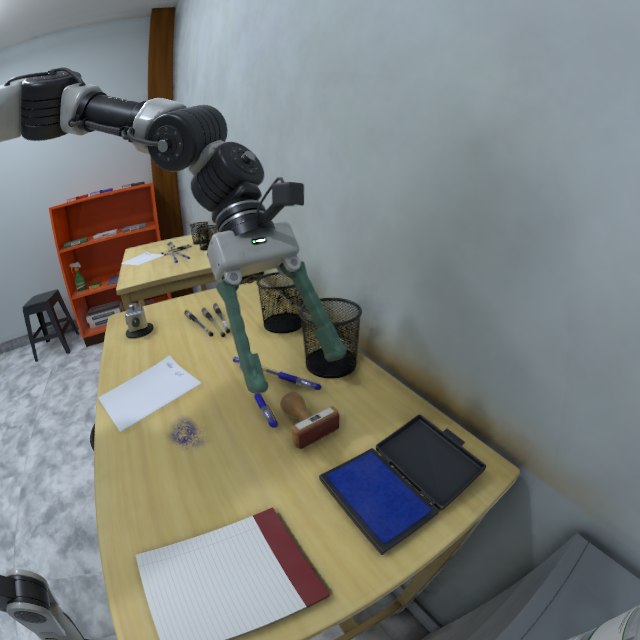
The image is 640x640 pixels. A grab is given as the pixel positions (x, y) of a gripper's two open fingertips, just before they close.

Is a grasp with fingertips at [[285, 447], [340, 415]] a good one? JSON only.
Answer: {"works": true}

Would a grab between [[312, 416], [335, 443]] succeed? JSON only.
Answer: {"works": true}

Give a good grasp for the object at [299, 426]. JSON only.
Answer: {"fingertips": [[286, 446], [345, 423]]}

